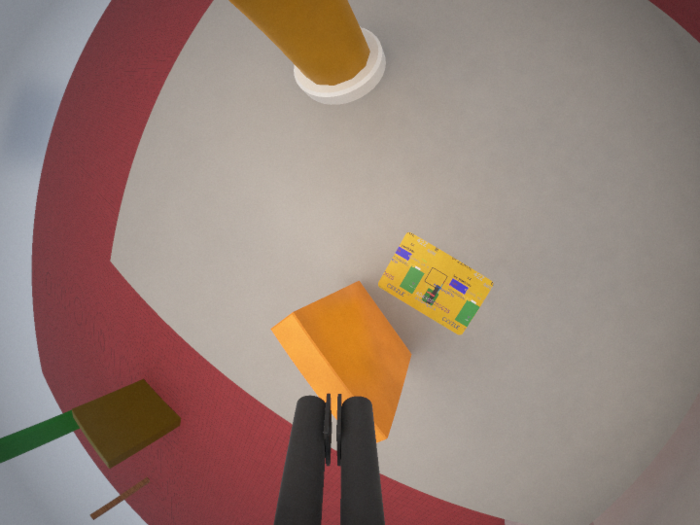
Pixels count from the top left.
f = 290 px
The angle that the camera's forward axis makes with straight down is 17 degrees.
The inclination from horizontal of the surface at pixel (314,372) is 0 degrees.
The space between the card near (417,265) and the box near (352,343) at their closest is 11 millimeters.
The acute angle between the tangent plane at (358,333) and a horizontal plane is 90 degrees.
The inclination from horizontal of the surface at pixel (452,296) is 0 degrees.
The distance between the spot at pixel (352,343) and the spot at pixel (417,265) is 100 millimeters.
